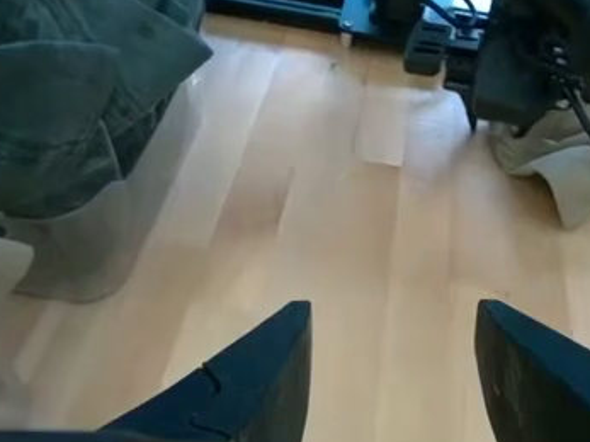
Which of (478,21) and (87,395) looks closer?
(87,395)

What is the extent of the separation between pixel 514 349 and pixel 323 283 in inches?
13.14

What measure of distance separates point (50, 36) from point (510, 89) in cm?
30.8

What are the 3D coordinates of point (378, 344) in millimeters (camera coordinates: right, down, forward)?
(59, 87, 385)

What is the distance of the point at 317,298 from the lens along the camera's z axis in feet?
1.331

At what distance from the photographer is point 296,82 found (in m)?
0.561

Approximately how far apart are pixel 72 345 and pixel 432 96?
1.323ft

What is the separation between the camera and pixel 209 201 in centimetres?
45.9

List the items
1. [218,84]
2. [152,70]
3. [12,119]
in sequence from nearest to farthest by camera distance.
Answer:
1. [12,119]
2. [152,70]
3. [218,84]

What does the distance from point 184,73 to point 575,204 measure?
33.5 centimetres

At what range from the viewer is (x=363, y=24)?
0.596 m

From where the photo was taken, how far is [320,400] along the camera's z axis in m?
0.358

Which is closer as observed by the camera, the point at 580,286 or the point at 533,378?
the point at 533,378

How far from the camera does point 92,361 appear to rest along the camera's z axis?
0.371 m

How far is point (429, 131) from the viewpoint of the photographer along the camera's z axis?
20.68 inches

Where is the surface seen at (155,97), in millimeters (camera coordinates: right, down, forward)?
(-81, -72, 333)

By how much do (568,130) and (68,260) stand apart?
43.0 cm

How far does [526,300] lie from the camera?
41.1 centimetres

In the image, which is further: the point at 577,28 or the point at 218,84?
the point at 218,84

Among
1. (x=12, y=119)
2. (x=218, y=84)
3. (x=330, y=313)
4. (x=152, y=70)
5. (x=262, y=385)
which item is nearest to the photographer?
(x=262, y=385)

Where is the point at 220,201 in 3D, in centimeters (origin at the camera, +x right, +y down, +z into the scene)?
(-6.0, -1.6, 45.9)

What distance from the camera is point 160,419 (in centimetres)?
6.4

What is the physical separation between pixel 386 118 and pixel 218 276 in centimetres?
23.6
